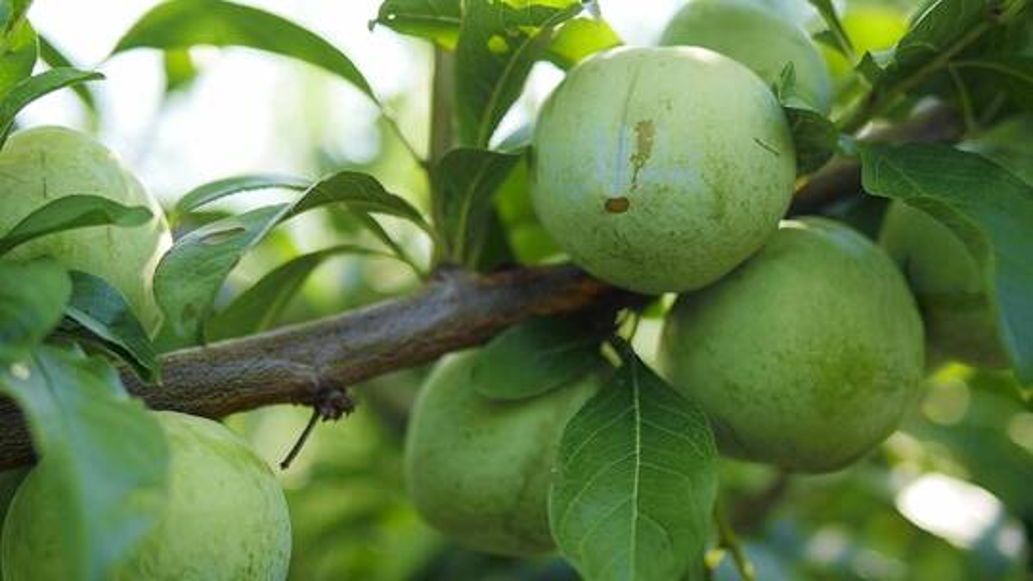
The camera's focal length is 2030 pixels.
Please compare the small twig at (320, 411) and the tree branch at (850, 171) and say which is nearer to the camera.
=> The small twig.
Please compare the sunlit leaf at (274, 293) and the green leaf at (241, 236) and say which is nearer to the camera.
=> The green leaf.
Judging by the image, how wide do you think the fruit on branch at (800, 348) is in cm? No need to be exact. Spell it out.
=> Five centimetres.
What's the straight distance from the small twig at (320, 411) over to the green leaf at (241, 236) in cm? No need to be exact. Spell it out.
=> Four centimetres.
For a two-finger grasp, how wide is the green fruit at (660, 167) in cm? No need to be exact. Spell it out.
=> Five centimetres.
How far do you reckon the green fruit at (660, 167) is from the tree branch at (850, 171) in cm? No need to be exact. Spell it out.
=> Ten centimetres.
